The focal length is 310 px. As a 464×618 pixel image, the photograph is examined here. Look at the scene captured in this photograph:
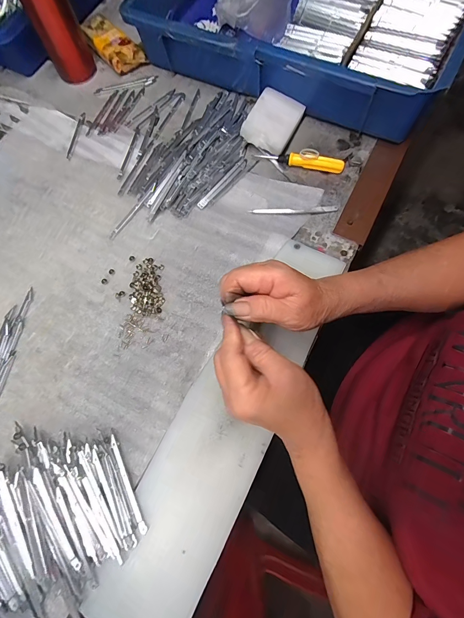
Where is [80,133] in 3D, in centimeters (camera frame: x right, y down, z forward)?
(-21.6, -25.1, 44.6)

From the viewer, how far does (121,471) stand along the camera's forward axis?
0.298m

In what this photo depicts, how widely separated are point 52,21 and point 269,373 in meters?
0.531

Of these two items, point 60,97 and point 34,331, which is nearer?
point 34,331

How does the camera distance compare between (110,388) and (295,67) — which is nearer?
(110,388)

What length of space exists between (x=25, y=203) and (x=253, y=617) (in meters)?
0.715

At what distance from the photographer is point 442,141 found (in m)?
1.082

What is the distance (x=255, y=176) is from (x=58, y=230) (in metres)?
0.260

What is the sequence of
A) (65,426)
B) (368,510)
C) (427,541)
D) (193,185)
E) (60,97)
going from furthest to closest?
(60,97) > (193,185) > (65,426) > (368,510) > (427,541)

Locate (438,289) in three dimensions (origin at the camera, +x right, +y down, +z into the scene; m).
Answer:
(0.196, -0.019, 0.297)

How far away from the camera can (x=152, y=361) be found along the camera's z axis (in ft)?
1.108

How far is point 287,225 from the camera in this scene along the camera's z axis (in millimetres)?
378

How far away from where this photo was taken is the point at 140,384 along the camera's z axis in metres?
0.331

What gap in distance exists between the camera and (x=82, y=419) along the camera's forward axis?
0.323 m

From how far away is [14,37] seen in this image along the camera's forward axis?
1.396ft

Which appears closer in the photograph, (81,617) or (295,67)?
(81,617)

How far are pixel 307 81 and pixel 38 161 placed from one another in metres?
0.365

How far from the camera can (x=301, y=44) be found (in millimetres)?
418

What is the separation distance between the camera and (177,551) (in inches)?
10.81

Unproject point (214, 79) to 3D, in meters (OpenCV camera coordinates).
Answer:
(-0.026, -0.329, 0.449)

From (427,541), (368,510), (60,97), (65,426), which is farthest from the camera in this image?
(60,97)

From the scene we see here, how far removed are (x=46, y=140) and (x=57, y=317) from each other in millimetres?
267

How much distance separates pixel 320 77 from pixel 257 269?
0.266 meters
